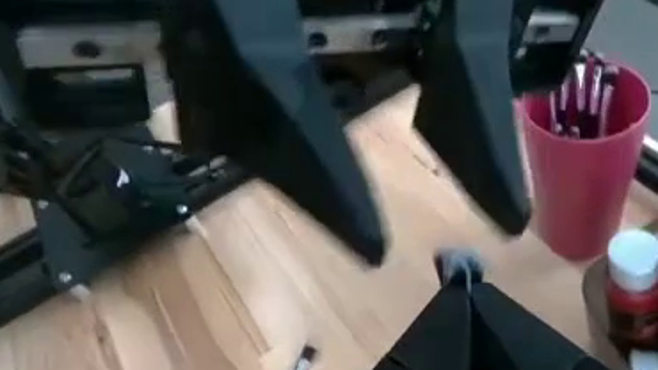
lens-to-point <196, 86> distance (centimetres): 16
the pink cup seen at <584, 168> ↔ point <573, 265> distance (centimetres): 11
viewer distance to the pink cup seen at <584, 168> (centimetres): 32
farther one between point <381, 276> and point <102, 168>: point <102, 168>
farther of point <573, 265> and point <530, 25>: point <573, 265>
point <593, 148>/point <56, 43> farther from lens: point <593, 148>
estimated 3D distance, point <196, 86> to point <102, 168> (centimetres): 39
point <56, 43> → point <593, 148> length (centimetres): 26
